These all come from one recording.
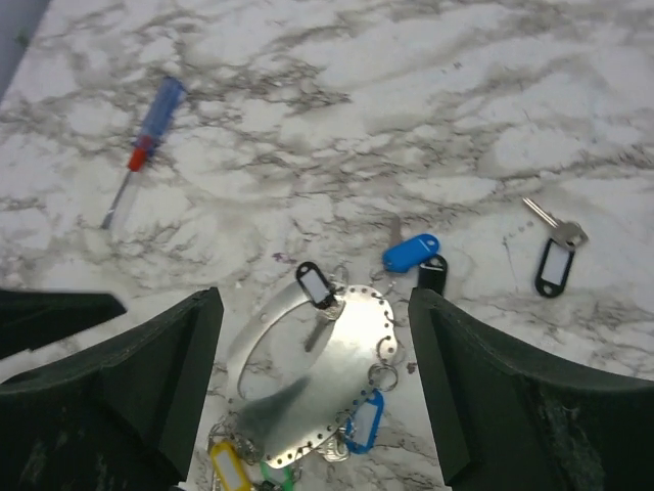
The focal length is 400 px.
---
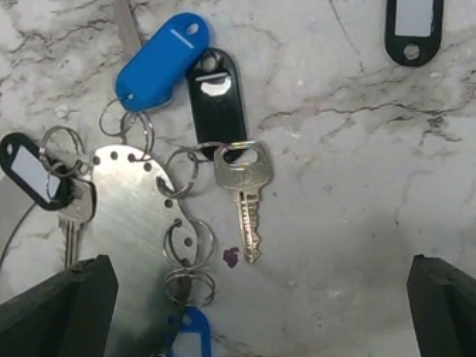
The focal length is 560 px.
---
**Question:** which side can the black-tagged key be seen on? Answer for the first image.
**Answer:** Right

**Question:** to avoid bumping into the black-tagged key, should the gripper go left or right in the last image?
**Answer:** Right

